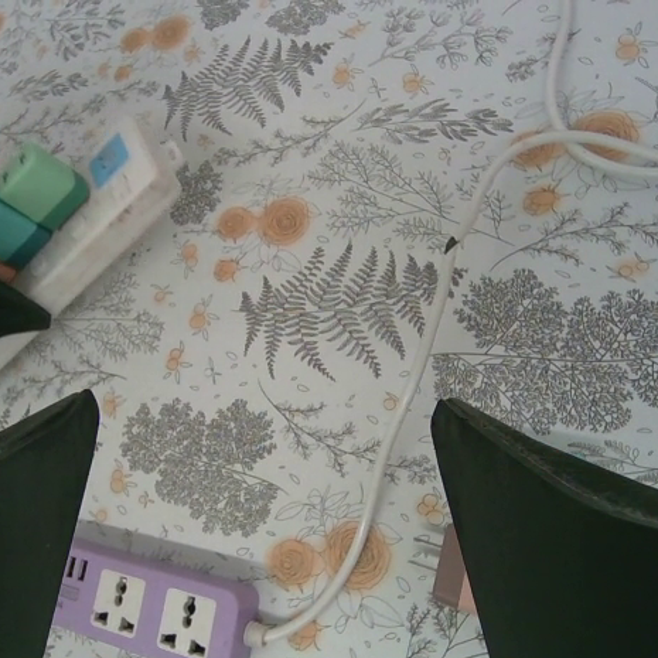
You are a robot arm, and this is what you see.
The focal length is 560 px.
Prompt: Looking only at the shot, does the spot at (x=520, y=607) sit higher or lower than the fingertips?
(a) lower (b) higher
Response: (a)

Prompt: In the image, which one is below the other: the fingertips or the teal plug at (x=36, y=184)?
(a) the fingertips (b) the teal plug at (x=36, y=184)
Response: (a)

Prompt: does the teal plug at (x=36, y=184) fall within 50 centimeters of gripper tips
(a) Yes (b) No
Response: (a)

